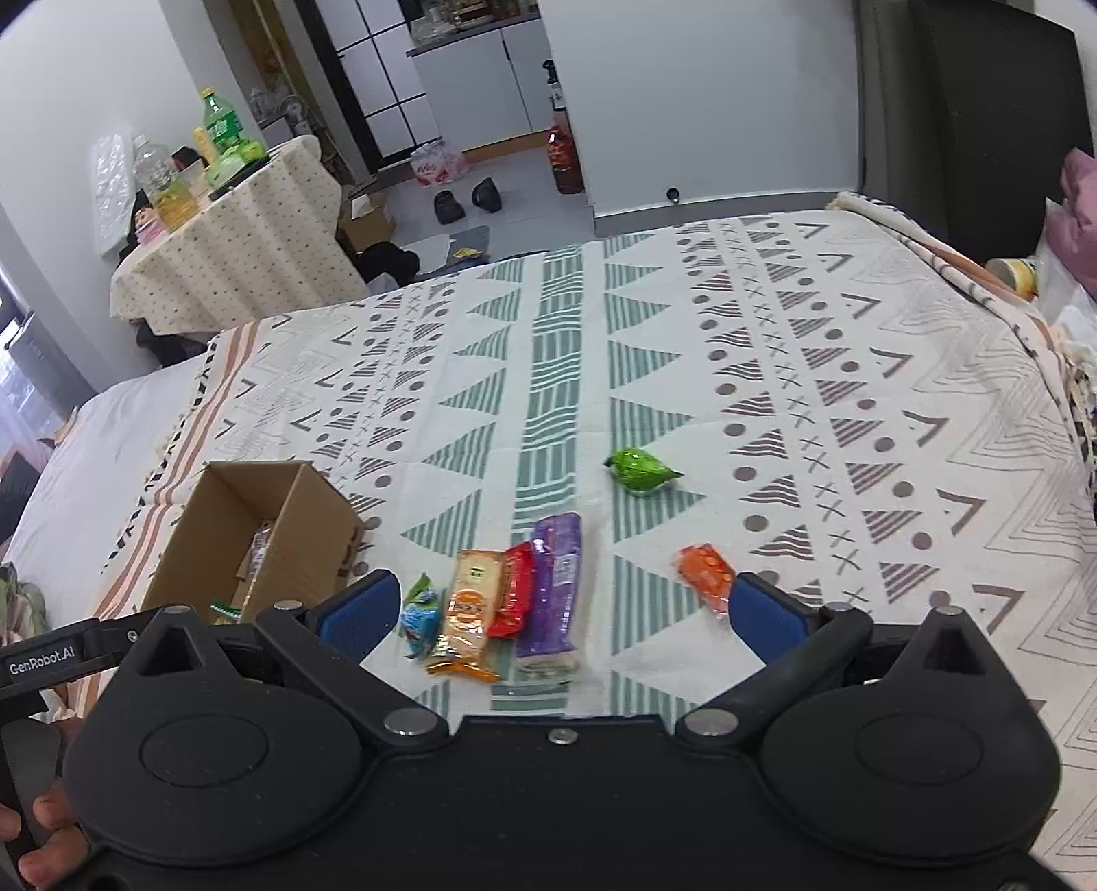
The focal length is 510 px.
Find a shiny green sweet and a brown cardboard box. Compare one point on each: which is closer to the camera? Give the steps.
Shiny green sweet: pixel (642, 471), depth ≈ 38.0 cm
Brown cardboard box: pixel (238, 496), depth ≈ 44.6 cm
Comparison: 38.0 < 44.6
Closer: shiny green sweet
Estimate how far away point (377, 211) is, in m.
1.977
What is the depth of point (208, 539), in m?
0.407
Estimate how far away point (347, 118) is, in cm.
266.2
